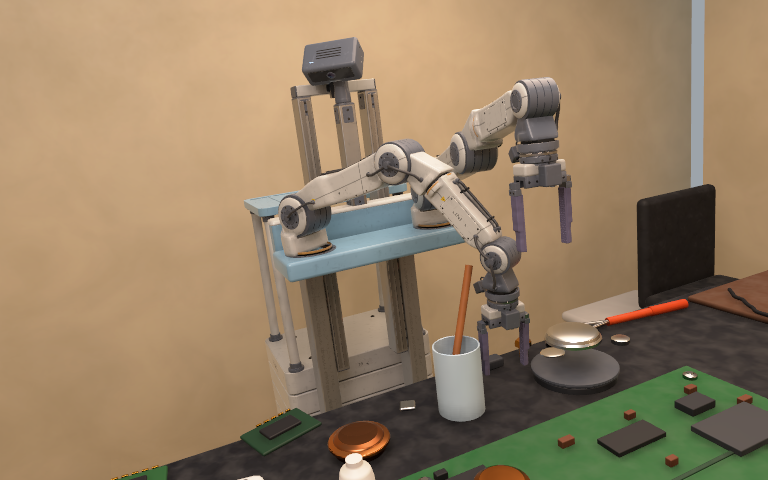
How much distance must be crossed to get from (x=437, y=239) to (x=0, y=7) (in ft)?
5.634

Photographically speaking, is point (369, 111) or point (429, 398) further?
point (369, 111)

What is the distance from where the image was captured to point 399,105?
2.514 metres

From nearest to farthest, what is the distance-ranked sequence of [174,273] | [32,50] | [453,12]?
[32,50], [174,273], [453,12]

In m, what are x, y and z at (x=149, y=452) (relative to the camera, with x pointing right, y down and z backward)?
(-0.995, 0.901, -2.309)

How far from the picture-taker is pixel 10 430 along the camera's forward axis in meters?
2.087

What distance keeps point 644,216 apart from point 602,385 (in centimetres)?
139.3

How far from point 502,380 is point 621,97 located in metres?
2.369

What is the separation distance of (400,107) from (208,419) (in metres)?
1.641

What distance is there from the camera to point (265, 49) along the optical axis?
2.240 metres

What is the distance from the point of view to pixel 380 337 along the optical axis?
6.264ft

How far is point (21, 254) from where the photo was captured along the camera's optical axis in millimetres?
2011

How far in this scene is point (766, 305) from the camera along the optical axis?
140.4cm

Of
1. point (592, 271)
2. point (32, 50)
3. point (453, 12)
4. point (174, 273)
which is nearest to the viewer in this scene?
point (32, 50)

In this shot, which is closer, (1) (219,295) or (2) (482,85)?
(1) (219,295)

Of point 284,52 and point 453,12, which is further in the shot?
point 453,12

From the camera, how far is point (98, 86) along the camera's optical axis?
2025mm

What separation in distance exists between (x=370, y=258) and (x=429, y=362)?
68.9 cm

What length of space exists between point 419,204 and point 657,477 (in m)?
0.859

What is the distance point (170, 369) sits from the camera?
2.290 metres

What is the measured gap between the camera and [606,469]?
2.900 ft

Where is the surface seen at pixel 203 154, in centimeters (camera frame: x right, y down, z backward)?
(-73.2, -34.7, -220.8)

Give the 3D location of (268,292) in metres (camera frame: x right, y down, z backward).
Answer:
(-0.412, 0.187, -1.943)
